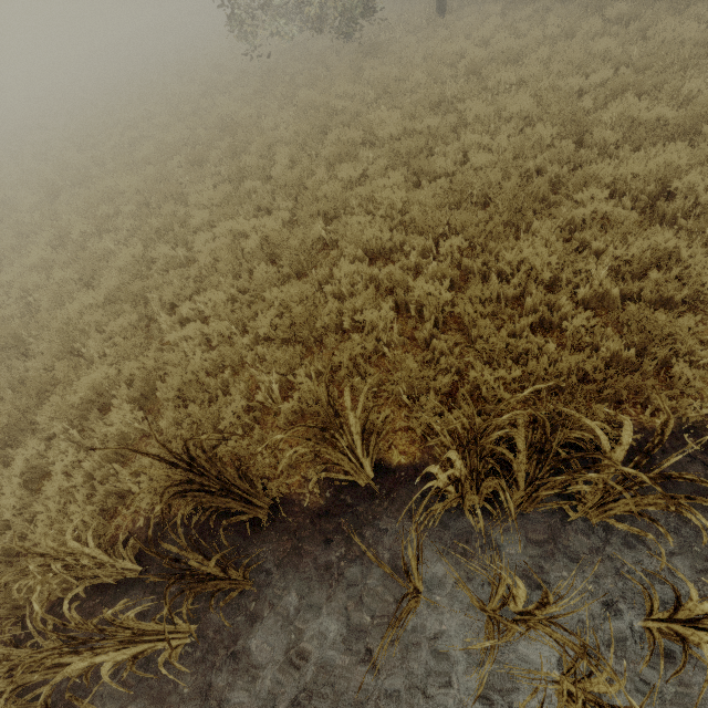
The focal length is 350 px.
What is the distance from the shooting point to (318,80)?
12.3 metres

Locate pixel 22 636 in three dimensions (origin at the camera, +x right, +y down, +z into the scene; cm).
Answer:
(-352, 300, 376)

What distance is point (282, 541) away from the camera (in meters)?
3.73

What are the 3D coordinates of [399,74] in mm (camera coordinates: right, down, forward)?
(1461, -8889, 11266)

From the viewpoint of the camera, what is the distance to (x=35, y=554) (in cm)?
304

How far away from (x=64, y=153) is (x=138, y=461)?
18.6 metres

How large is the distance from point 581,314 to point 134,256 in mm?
8586

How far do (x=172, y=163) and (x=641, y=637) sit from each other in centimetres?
1481

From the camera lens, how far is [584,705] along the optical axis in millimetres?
2072

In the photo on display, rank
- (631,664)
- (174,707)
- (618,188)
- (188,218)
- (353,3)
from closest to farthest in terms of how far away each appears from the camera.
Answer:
1. (631,664)
2. (174,707)
3. (618,188)
4. (188,218)
5. (353,3)

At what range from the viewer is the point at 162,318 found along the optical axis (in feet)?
20.4

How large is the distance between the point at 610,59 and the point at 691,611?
11676 mm

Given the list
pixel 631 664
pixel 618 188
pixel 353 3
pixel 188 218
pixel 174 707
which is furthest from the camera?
pixel 353 3

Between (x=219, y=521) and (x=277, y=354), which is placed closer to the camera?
(x=219, y=521)

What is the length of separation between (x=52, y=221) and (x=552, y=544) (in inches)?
542

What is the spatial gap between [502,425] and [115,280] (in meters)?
7.75

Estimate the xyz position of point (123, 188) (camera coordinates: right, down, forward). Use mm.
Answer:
(-6943, -4978, 10656)

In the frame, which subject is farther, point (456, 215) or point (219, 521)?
point (456, 215)

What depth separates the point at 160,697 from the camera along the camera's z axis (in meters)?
3.19

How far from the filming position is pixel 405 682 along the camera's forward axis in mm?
2879

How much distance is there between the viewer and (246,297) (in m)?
6.16

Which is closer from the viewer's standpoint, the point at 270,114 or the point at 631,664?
the point at 631,664

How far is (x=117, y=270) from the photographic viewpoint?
8164mm
